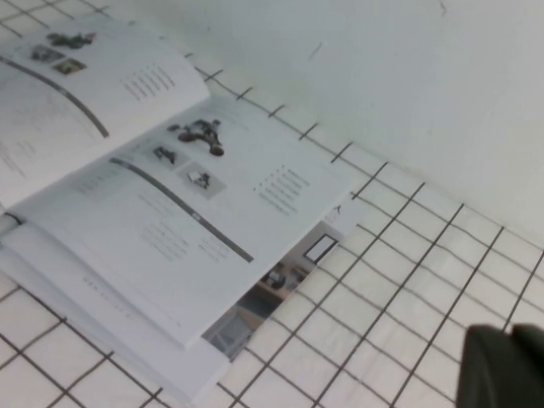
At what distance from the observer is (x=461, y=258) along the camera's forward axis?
24.97 inches

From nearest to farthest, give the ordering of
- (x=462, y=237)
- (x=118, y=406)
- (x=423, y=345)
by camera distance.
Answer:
1. (x=118, y=406)
2. (x=423, y=345)
3. (x=462, y=237)

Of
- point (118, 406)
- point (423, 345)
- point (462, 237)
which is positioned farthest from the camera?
point (462, 237)

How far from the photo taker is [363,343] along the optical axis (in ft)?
1.74

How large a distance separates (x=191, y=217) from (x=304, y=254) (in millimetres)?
111

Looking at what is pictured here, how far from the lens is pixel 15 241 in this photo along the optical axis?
0.50 m

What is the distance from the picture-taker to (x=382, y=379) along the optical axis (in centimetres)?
50.9

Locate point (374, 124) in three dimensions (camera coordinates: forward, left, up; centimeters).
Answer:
(70.6, -11.7, 9.2)

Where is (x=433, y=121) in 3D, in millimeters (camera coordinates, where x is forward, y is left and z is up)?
(669, -174, 89)

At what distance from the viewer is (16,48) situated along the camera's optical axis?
65.4cm

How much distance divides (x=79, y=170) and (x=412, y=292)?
0.33 meters

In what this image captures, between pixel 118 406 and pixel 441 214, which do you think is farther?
pixel 441 214

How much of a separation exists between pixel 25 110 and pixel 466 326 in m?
0.45

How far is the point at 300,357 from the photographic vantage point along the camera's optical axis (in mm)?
504

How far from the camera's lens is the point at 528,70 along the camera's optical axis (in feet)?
1.93

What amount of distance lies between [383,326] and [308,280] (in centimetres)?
7.7

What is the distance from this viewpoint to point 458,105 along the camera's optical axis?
2.111ft

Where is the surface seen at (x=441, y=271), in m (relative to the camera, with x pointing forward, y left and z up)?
(0.614, -0.168, -0.067)

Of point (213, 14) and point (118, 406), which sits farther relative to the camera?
point (213, 14)

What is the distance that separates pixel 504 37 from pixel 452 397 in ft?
1.08

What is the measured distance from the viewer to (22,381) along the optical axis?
0.43 m

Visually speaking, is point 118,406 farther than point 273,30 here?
No

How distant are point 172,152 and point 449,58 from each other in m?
0.29
